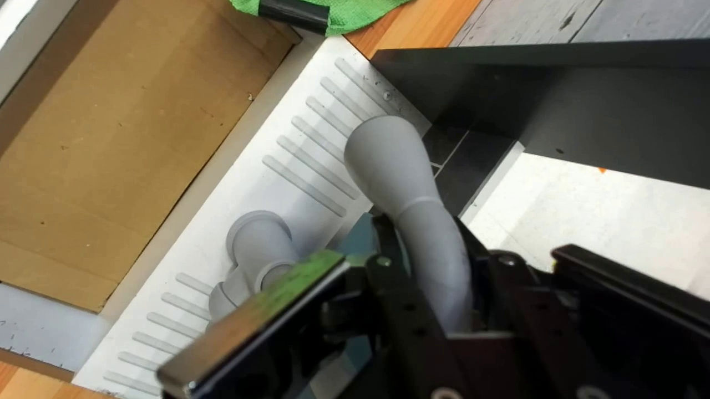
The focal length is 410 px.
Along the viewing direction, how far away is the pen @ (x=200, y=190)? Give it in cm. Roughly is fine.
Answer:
pen not visible
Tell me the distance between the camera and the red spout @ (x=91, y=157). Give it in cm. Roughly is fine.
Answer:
not found
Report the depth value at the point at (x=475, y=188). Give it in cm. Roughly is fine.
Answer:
approx. 25 cm
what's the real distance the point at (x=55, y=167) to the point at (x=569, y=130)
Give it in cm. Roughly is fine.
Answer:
approx. 39 cm
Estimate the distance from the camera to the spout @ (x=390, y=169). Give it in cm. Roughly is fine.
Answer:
approx. 17 cm
